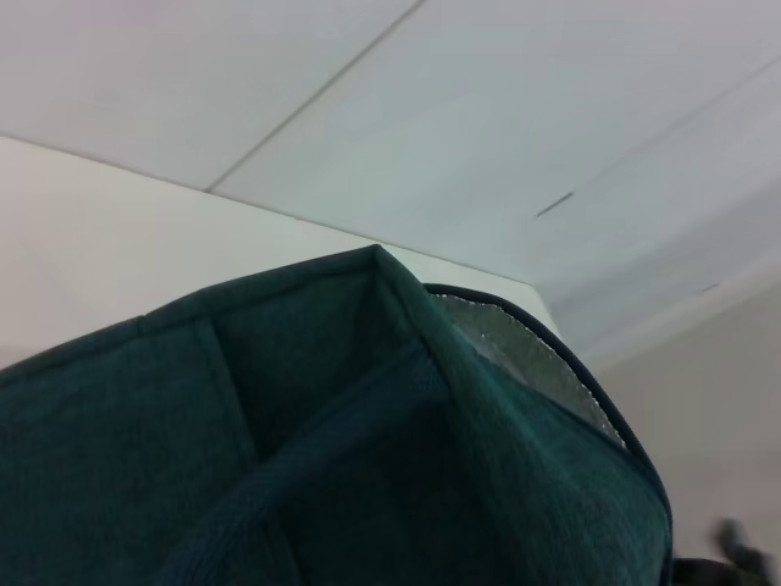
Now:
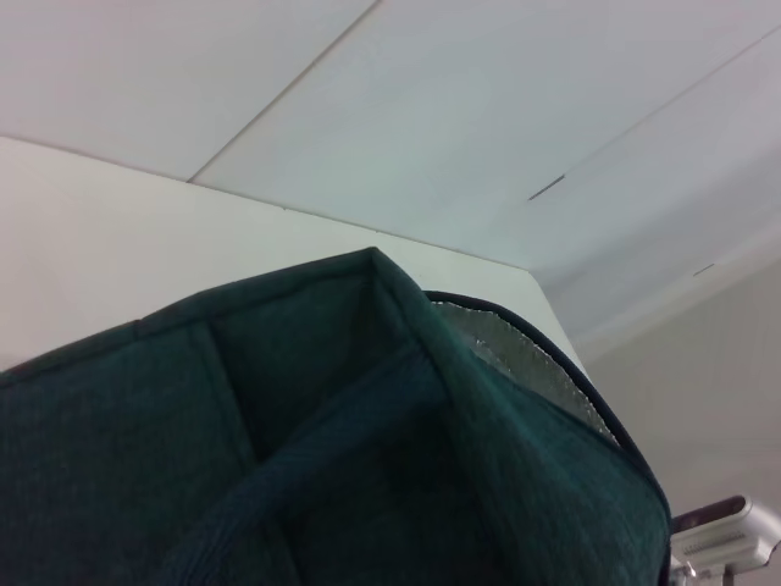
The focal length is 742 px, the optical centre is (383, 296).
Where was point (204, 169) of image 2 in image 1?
[221, 179]
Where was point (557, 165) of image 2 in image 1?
[563, 183]
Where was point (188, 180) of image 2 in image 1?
[205, 189]
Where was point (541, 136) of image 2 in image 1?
[549, 154]
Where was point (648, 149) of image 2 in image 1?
[654, 170]
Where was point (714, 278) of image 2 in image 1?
[717, 299]
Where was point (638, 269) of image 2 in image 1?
[642, 287]
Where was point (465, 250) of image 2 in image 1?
[471, 265]
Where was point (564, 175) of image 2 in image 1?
[570, 193]
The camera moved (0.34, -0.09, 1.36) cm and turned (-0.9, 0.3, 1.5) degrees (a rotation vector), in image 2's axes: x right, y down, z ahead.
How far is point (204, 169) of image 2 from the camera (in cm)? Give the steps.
Same point in image 1: (221, 179)
Lens distortion: small
With the camera's turn undone = (221, 179) rotated by (0.9, -0.3, -1.5) degrees = (213, 171)
Disparity in x = 213 - 204 = 9 px, too small to triangulate
Estimated depth ≈ 51.4 cm
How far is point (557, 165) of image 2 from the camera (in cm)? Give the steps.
Same point in image 1: (563, 183)
Lens distortion: small
With the camera's turn undone = (563, 183) rotated by (0.9, -0.3, -1.5) degrees = (556, 167)
Disparity in y = 167 - 165 = 2 px, too small to triangulate
Estimated depth ≈ 72.7 cm
